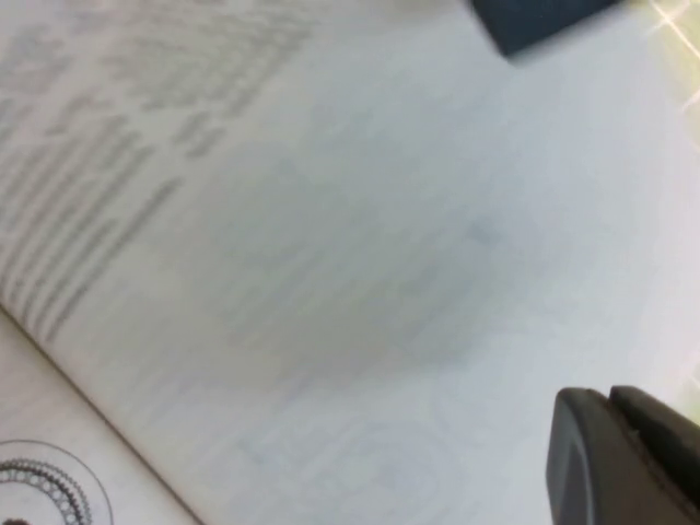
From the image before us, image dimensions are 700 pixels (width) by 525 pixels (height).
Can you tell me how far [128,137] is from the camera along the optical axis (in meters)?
0.237

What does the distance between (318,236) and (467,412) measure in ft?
0.276

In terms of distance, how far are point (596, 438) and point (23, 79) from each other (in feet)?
0.732

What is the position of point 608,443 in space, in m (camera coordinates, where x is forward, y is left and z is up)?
(0.090, -0.036, -0.023)

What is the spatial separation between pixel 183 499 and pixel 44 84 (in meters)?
0.151

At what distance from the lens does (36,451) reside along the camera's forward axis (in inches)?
7.52

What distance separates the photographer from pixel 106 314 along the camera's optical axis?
209 millimetres

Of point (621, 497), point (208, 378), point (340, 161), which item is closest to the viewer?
point (621, 497)

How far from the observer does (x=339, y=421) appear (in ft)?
0.715

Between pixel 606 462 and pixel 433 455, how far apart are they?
14.5cm

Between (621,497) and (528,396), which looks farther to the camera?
(528,396)

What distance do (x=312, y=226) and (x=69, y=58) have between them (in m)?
0.108

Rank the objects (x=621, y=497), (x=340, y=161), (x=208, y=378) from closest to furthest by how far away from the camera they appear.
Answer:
(x=621, y=497)
(x=208, y=378)
(x=340, y=161)

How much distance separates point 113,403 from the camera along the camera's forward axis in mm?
205

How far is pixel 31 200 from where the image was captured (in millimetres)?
215

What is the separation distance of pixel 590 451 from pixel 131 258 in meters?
0.166

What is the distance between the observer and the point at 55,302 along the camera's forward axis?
0.209 metres

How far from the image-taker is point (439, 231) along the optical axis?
0.267 m

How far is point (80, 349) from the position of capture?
0.207 metres

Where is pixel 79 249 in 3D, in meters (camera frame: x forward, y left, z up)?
(0.214, 0.086, 0.007)

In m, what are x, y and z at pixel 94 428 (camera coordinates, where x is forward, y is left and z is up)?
(0.205, 0.077, -0.048)

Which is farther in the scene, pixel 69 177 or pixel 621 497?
pixel 69 177
